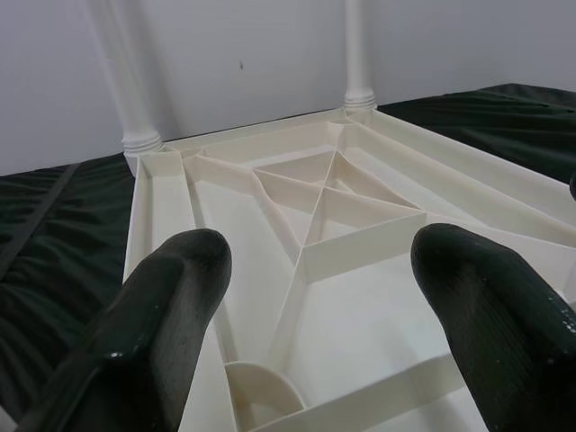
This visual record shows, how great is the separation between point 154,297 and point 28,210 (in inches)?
18.96

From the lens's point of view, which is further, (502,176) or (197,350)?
(502,176)

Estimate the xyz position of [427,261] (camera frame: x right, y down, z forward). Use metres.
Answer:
(0.034, 0.012, 0.093)

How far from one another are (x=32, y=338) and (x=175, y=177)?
214 millimetres

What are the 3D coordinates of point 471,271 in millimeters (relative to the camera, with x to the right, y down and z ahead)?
(37, 11, 76)

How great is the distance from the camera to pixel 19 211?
443 mm

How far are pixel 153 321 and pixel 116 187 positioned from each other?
444 mm

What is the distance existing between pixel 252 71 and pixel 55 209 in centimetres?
32.6

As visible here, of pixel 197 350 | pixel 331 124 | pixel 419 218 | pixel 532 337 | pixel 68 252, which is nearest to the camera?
pixel 532 337

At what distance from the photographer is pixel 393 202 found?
0.31 metres

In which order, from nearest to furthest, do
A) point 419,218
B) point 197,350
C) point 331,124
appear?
1. point 197,350
2. point 419,218
3. point 331,124

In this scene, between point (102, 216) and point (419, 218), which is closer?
point (419, 218)

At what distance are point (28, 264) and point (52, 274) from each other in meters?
0.04

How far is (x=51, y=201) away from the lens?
1.482 ft

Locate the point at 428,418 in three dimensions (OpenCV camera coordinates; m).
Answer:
(0.055, 0.081, 0.147)

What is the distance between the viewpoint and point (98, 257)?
0.33 meters

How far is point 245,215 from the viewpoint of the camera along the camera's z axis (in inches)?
13.57

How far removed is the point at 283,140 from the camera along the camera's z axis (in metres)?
0.48

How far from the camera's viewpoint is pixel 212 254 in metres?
0.09

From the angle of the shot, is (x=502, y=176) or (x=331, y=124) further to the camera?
(x=331, y=124)

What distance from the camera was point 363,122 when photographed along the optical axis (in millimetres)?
536

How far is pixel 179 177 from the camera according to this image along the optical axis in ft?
1.37

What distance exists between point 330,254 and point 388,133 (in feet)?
0.97
